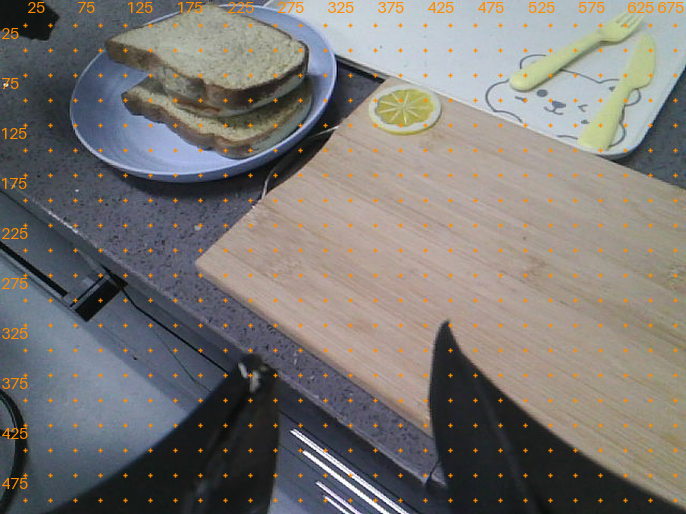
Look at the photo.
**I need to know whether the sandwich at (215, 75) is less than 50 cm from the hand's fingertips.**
Yes

